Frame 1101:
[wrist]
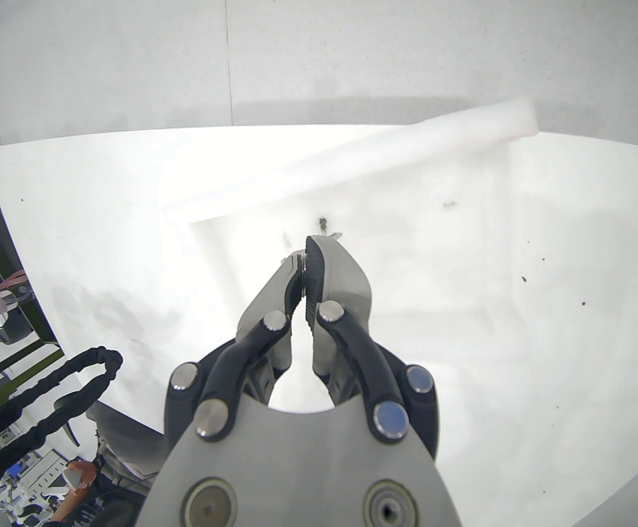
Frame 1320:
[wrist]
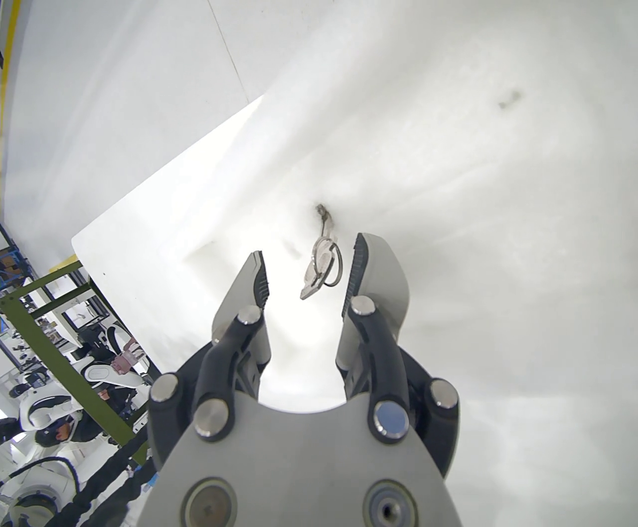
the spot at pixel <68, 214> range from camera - 204.9 centimetres
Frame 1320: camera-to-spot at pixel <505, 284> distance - 11.0 centimetres
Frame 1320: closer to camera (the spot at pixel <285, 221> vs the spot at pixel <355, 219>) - the spot at pixel <355, 219>
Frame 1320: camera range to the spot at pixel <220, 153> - 16.3 centimetres
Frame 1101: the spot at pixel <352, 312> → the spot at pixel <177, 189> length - 22.8 centimetres
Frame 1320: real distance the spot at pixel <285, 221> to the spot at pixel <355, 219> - 4.7 centimetres
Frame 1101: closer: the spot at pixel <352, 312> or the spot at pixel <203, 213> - the spot at pixel <352, 312>
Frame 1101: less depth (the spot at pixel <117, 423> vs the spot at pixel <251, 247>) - the spot at pixel <251, 247>
